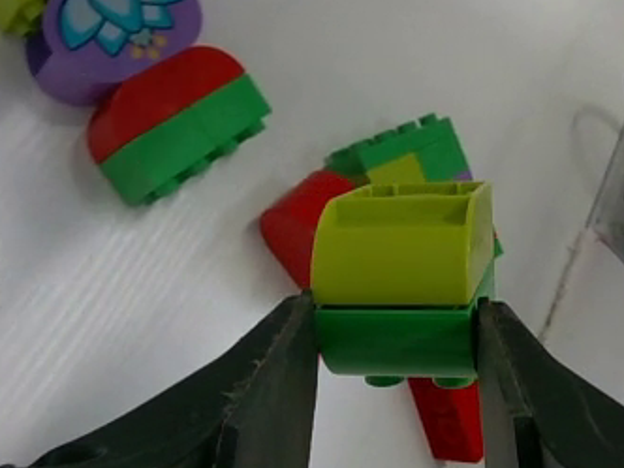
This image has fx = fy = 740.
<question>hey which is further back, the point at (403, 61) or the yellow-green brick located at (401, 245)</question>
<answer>the point at (403, 61)</answer>
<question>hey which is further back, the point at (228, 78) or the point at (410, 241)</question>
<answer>the point at (228, 78)</answer>
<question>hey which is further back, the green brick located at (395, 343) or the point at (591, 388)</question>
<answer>the green brick located at (395, 343)</answer>
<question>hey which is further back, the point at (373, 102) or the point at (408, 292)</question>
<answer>the point at (373, 102)</answer>
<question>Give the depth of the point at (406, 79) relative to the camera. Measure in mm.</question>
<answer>397 millimetres</answer>
